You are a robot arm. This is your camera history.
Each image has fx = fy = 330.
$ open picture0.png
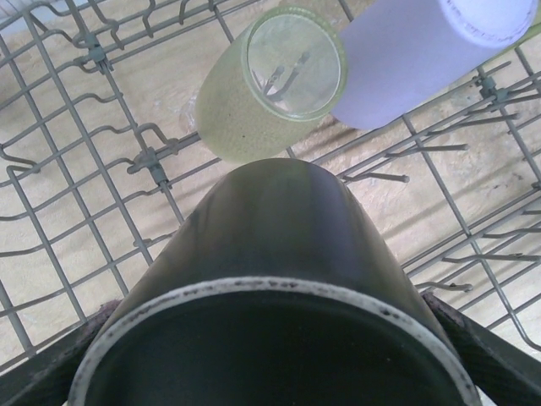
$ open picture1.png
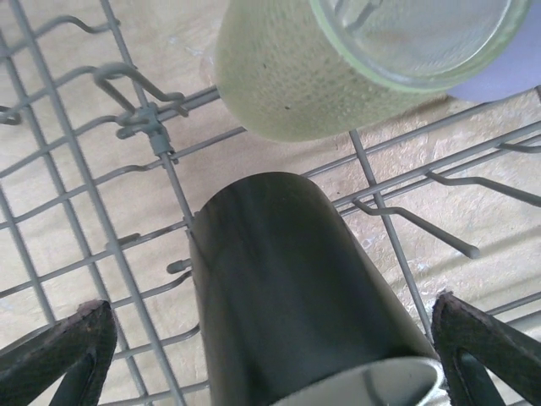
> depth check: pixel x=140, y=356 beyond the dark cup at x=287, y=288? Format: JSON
{"answer": true}
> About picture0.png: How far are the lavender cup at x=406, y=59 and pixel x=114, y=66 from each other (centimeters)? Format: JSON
{"answer_cm": 26.3}
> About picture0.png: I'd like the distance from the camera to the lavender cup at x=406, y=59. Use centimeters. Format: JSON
{"answer_cm": 18.9}
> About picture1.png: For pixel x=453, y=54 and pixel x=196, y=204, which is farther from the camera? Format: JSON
{"answer": "pixel x=196, y=204"}
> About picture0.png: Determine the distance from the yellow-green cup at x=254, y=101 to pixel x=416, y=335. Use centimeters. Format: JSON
{"answer_cm": 13.3}
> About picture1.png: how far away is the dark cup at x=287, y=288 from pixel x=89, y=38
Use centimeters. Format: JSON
{"answer_cm": 22.8}
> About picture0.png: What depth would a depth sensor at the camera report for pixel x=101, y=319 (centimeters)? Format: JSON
{"answer_cm": 8.2}
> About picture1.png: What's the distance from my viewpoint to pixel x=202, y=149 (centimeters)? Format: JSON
{"answer_cm": 22.9}
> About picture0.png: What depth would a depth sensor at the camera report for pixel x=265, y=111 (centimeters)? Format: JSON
{"answer_cm": 16.3}
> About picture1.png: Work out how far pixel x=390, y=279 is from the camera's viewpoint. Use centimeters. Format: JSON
{"answer_cm": 22.8}
